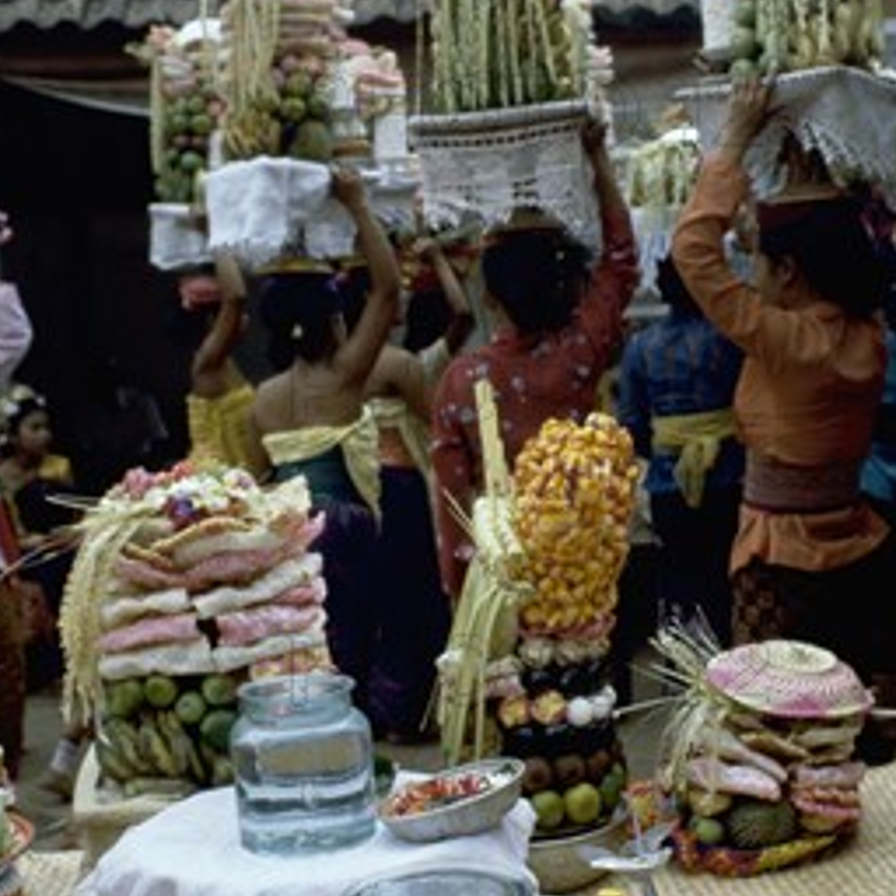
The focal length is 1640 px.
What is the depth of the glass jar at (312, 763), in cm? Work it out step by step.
Edges: (303, 674), (303, 855)
Real size ≈ 33.0 cm
Apparent size = 855 − 674 = 181 px
Depth = focal length × real size ÷ apparent size = 1640 × 33.0 ÷ 181 = 299.0 cm
